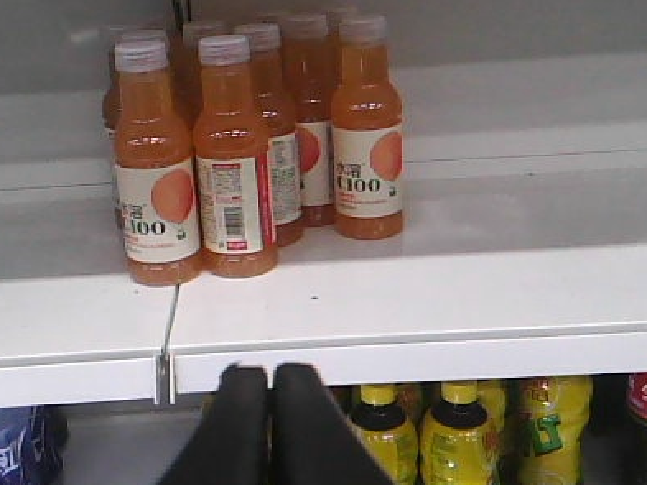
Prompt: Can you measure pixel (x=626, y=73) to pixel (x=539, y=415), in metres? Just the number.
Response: 0.370

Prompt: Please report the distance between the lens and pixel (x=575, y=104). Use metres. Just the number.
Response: 0.885

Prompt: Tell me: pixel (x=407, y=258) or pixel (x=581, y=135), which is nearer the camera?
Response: pixel (x=407, y=258)

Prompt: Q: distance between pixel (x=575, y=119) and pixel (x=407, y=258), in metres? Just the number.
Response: 0.305

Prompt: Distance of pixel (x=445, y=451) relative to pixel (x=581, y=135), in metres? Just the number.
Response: 0.392

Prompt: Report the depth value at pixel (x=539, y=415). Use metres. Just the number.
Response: 0.786

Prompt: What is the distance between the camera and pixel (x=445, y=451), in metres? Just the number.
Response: 0.705

